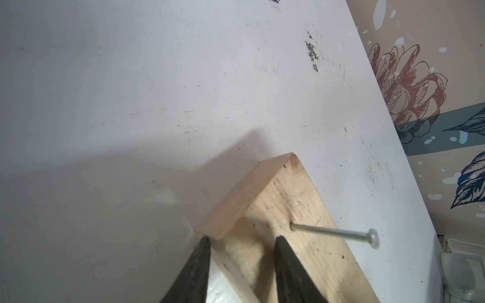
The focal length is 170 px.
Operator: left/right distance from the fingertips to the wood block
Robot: Right 2 cm
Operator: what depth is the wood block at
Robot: About 10 cm
